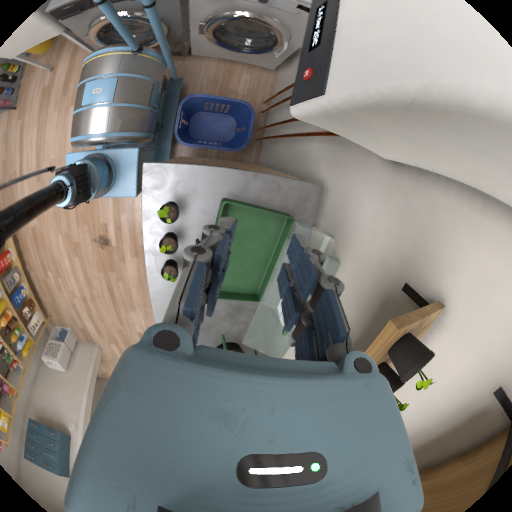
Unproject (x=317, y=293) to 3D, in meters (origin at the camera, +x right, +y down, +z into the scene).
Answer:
(0.033, 0.020, 0.102)

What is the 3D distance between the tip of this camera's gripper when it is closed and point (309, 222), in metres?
0.603

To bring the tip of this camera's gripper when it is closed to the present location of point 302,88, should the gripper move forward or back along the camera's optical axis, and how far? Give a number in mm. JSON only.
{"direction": "forward", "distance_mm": 81}

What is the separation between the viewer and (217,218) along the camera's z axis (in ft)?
1.903

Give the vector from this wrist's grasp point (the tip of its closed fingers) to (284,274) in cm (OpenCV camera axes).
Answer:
(2.1, 0.9, 0.8)

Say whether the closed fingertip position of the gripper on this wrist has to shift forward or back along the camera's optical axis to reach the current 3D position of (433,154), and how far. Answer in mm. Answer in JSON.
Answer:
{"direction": "forward", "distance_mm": 25}

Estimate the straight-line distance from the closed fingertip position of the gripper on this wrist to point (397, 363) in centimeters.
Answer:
23.9

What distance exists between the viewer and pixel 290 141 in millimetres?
890

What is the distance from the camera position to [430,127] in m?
0.111

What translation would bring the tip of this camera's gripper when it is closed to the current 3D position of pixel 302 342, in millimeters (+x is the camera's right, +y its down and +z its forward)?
(25, 43, -45)

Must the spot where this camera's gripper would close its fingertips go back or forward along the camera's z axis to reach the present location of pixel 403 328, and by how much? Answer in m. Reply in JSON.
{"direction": "forward", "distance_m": 0.042}

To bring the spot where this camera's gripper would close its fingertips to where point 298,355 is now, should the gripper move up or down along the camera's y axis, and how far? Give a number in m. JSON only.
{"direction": "down", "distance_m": 0.051}

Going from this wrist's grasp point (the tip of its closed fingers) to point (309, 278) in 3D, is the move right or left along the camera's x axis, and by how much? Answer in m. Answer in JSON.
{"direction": "right", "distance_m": 0.027}

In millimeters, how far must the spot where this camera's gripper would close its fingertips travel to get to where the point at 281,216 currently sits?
534

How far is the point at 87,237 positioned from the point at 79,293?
2.328ft

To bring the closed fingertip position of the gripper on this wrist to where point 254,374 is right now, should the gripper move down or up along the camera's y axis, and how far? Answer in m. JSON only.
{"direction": "down", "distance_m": 0.024}

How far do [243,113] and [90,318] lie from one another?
2507 millimetres

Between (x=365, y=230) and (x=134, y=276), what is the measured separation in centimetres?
179.1

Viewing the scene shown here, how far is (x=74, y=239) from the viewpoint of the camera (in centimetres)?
122.1

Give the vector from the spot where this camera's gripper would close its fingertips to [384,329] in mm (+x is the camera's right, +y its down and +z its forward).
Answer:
(163, 89, 58)
